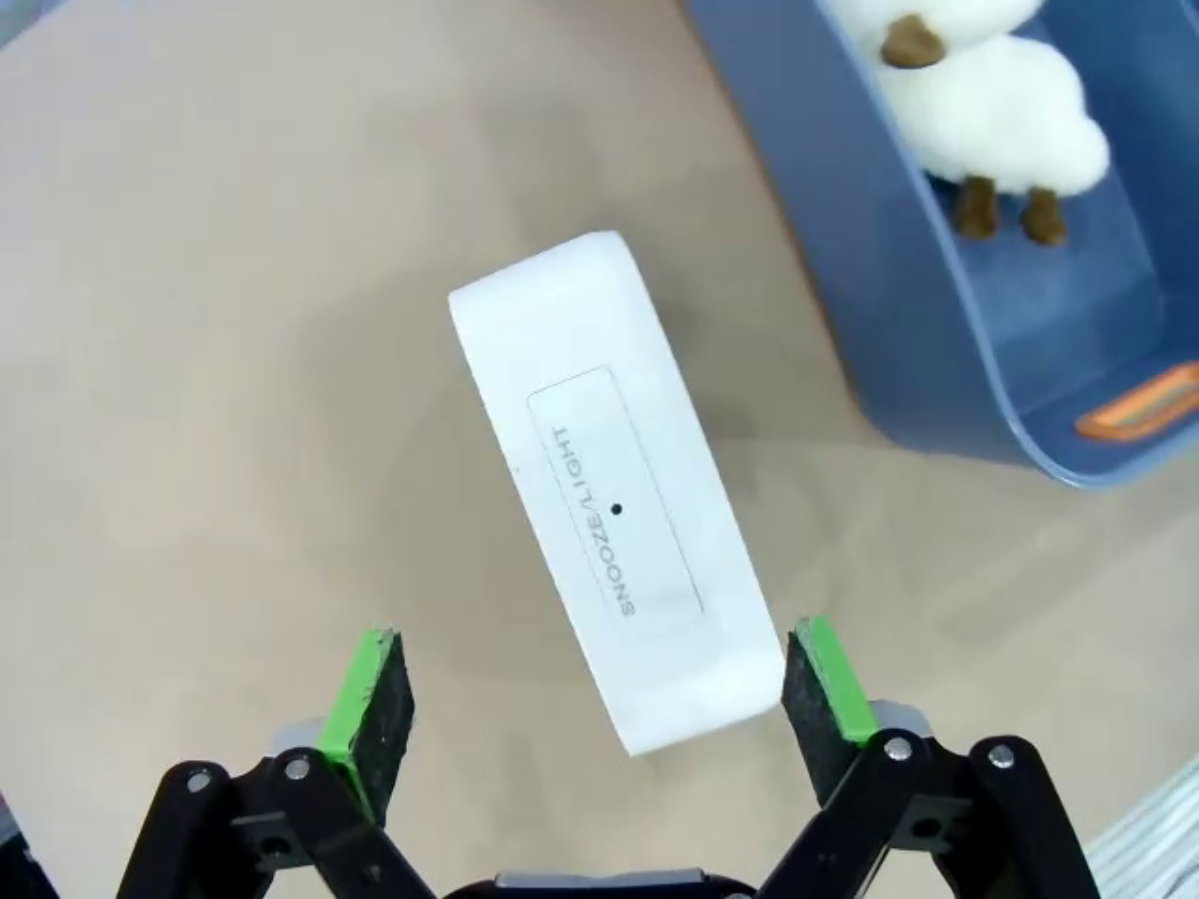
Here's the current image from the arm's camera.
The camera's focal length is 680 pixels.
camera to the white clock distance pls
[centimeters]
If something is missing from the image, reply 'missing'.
15.9 cm
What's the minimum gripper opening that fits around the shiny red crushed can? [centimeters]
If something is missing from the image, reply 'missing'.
missing
